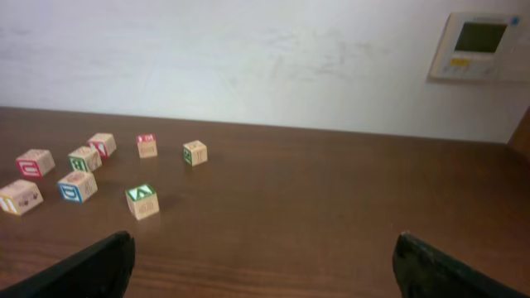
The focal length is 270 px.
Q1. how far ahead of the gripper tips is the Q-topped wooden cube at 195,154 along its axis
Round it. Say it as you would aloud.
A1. thirty-four centimetres

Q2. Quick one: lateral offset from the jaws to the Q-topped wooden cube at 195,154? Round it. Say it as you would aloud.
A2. twelve centimetres left

